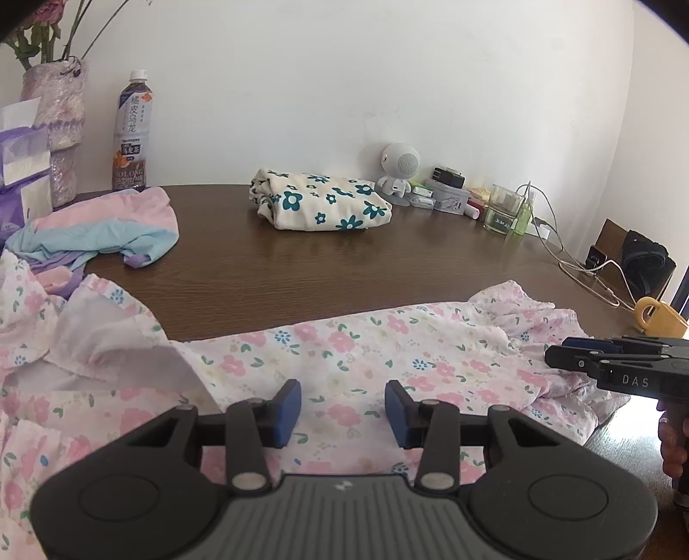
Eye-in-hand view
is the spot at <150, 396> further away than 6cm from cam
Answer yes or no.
yes
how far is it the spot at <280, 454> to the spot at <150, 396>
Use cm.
approx. 7.4cm
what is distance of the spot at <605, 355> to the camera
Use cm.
approx. 17.3cm
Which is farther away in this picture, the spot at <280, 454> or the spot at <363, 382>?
the spot at <363, 382>
